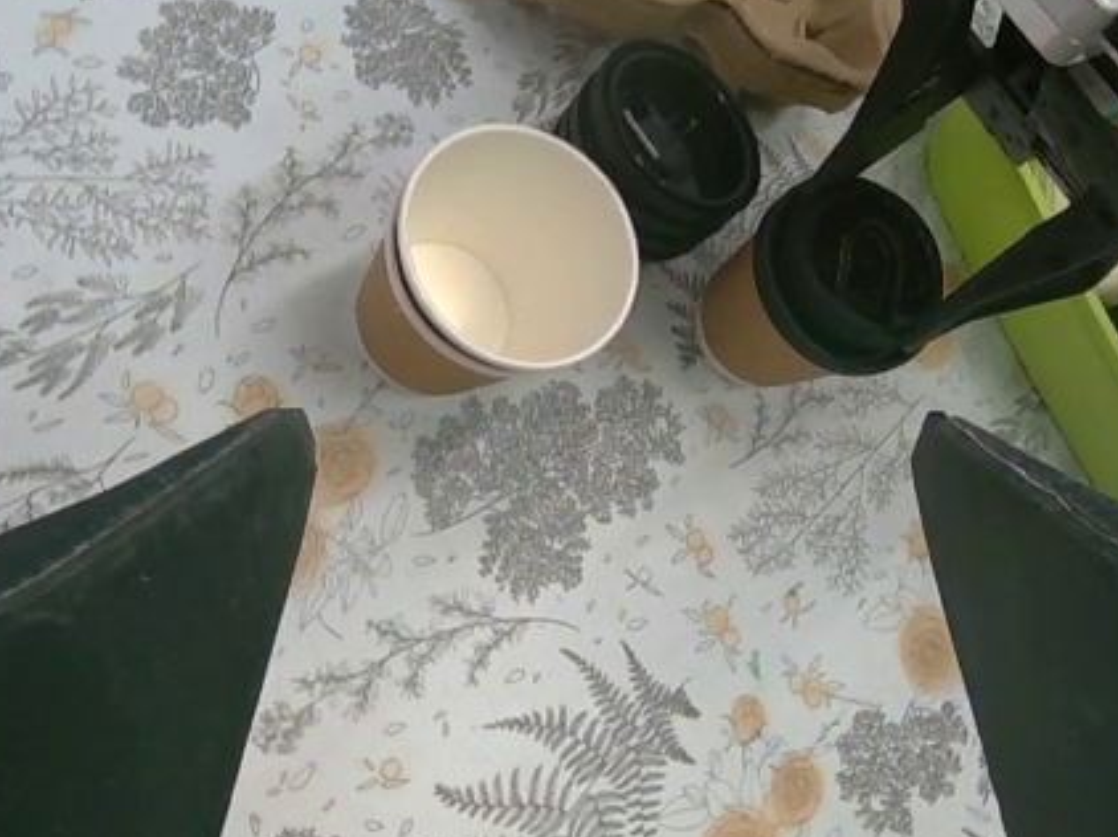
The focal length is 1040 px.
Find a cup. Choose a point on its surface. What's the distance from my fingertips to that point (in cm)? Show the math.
Where the fingertips would meet: pixel (613, 437), depth ≈ 14.9 cm
Cup: pixel (812, 303), depth ≈ 41.3 cm
Forward = object depth − fingertip depth = 41.3 − 14.9 = 26.4 cm
Right of the fingertips ≈ 7.6 cm
Down from the fingertips ≈ -2.1 cm
Total distance = √(forward² + right² + down²) = √(26.4² + 7.6² + (-2.1)²) = 27.6 cm
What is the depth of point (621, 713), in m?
0.432
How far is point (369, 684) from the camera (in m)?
0.388
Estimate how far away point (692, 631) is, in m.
0.459
